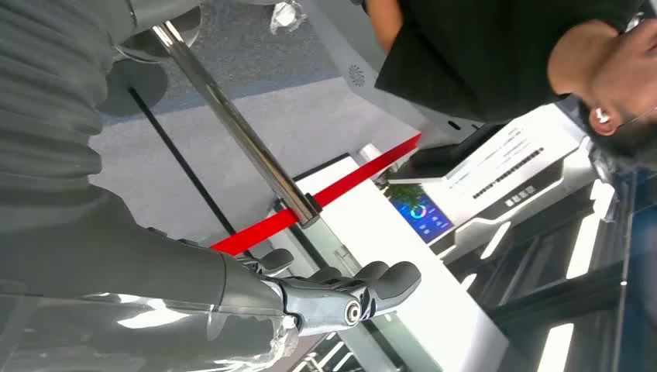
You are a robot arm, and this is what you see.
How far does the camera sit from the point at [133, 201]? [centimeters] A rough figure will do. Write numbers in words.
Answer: one hundred eighty-six centimetres
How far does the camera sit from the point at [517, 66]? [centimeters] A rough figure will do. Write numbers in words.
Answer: sixty-six centimetres
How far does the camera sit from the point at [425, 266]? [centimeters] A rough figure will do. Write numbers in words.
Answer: three hundred sixty-five centimetres
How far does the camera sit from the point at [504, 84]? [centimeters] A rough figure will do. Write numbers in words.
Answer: sixty-eight centimetres
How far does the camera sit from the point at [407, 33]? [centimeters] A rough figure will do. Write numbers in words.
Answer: seventy-five centimetres
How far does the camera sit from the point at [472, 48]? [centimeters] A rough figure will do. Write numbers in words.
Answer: sixty-eight centimetres
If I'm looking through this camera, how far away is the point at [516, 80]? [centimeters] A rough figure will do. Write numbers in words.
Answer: sixty-seven centimetres
